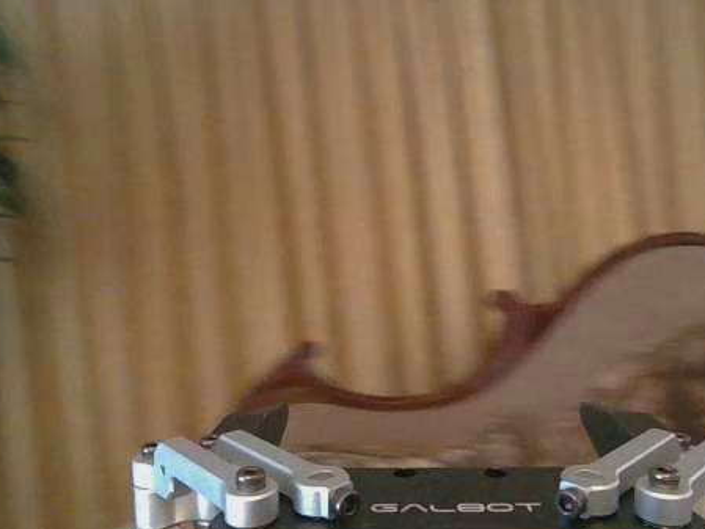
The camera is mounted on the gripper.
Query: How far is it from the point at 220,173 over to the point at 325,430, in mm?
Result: 1043 mm
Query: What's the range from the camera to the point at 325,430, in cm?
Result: 157.9 cm
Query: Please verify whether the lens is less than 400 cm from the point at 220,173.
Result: yes
